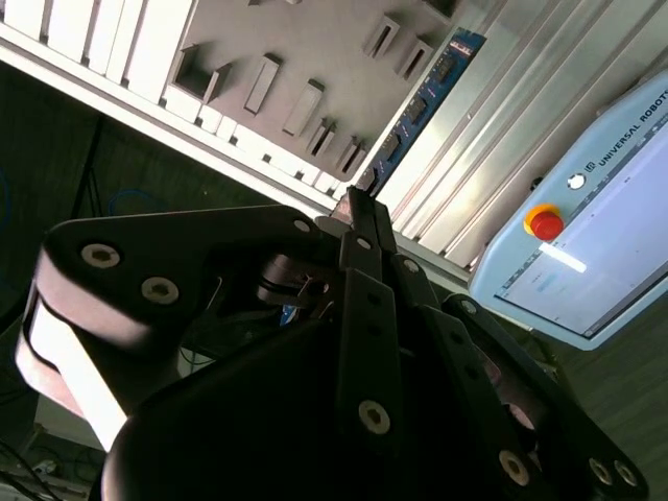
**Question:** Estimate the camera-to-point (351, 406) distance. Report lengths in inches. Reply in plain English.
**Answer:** Close to 2.7 inches.

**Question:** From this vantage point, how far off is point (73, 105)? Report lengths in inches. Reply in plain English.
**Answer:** Estimated at 49.6 inches.

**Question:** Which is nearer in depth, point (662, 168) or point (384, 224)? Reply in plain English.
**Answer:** I'd say point (384, 224).

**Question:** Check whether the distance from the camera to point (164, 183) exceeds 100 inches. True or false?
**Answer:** False

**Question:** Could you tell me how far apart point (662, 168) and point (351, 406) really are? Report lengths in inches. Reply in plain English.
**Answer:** It's about 18.8 inches.

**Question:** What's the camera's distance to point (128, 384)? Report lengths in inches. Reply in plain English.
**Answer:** That's 2.7 inches.

